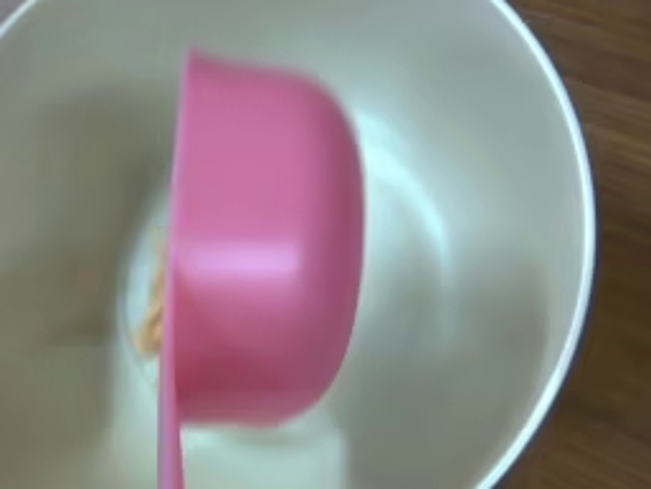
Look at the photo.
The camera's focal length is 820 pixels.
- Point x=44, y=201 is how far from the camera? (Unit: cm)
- 24.3 centimetres
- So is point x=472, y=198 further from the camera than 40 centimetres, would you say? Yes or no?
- No
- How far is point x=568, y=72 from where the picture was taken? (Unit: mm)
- 293 millimetres
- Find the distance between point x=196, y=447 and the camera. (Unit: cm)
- 23.5 centimetres
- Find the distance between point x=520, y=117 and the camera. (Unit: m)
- 0.200 metres
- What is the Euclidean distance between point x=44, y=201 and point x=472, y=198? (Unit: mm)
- 125 millimetres
